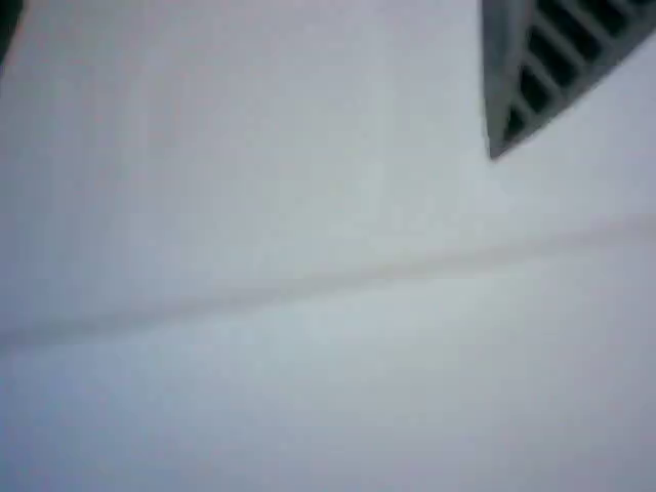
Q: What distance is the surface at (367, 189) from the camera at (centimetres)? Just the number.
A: 19.8
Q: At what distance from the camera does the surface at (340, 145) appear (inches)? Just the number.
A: 7.6
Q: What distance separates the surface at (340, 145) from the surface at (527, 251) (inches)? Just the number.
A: 3.9
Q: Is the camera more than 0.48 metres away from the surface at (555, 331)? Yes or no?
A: no
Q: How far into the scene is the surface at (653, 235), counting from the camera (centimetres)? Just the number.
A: 20.9
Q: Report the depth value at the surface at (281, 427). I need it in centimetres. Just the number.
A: 22.8
